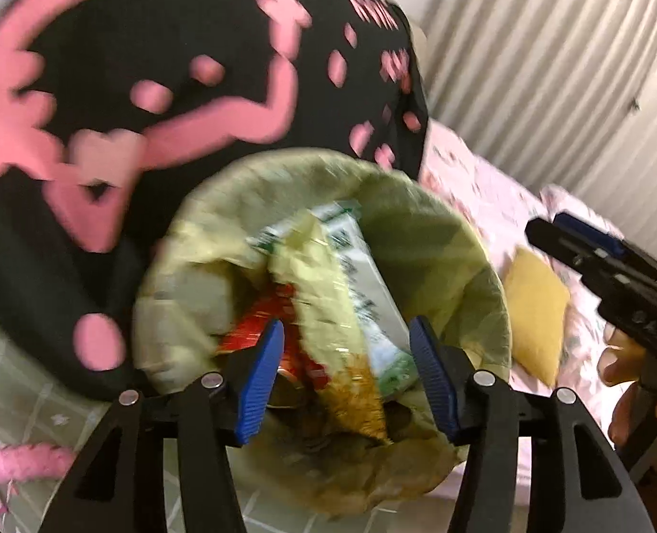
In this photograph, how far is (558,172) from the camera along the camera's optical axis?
135.6 cm

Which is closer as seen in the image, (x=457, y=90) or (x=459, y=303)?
(x=459, y=303)

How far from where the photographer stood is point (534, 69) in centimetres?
104.9

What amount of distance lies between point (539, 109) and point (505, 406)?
1.881 m

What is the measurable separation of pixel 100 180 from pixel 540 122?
6.359ft

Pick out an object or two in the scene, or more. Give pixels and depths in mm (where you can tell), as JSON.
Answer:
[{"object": "yellow-green trash bag", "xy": [444, 254], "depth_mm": 195}, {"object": "red paper cup", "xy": [257, 325]}, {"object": "snack wrapper", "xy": [329, 311]}, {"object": "green-and-white packet", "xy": [372, 302]}]

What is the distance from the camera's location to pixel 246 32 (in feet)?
0.506

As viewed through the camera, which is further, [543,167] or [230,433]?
[543,167]

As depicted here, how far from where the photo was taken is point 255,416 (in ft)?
0.248

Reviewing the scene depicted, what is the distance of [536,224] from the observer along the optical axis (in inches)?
6.48

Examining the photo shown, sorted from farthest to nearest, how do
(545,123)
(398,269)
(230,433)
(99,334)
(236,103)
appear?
(545,123) > (398,269) > (236,103) > (99,334) > (230,433)

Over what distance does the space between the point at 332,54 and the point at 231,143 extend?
0.593 ft

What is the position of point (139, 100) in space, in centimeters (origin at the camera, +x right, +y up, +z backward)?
(-11.3, 9.5, -12.6)

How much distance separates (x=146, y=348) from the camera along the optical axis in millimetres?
120

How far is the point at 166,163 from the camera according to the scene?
162 mm

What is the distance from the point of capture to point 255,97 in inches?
7.48

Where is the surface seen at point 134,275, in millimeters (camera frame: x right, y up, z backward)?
(-139, -7, -177)

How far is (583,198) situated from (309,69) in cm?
202.2
